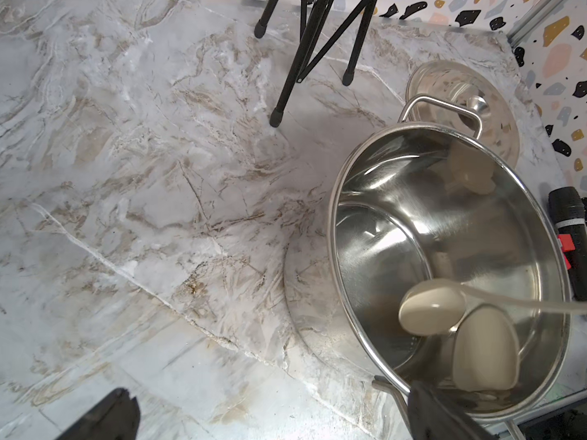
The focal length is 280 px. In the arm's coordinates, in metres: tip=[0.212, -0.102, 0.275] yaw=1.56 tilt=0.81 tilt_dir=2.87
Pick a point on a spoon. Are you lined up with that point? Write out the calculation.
Spoon: at (432, 305)
Going straight down, the gripper lands at: (218, 356)
Gap right in the picture: about 0.209 m
Gap up in the picture: about 0.047 m
Picture right, in the arm's axes = (cos(yaw), sin(yaw)) = (cos(1.56), sin(1.56)) = (0.011, 1.000)
Picture up, in the arm's axes = (-sin(yaw), cos(yaw)) = (-1.000, 0.011)
Move = gap right * picture right + gap up * picture up = 0.209 * (0.011, 1.000) + 0.047 * (-1.000, 0.011) = (-0.045, 0.210) m
Goal = tip + move = (0.212, -0.102) + (-0.045, 0.210) = (0.167, 0.108) m
Length of the move = sqrt((-0.045)^2 + 0.210^2) = 0.215 m
Lined up (within 0.02 m)? 0.215 >= 0.02, so no
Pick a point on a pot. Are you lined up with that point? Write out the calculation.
Pot: at (376, 224)
Going straight down, the gripper lands at: (218, 356)
Gap right in the picture: about 0.237 m
Gap up in the picture: about 0.178 m
Picture right, in the arm's axes = (cos(yaw), sin(yaw)) = (cos(1.56), sin(1.56)) = (0.011, 1.000)
Picture up, in the arm's axes = (-sin(yaw), cos(yaw)) = (-1.000, 0.011)
Move = gap right * picture right + gap up * picture up = 0.237 * (0.011, 1.000) + 0.178 * (-1.000, 0.011) = (-0.175, 0.239) m
Goal = tip + move = (0.212, -0.102) + (-0.175, 0.239) = (0.037, 0.137) m
Length of the move = sqrt((-0.175)^2 + 0.239^2) = 0.296 m
Lined up (within 0.02 m)? 0.296 >= 0.02, so no
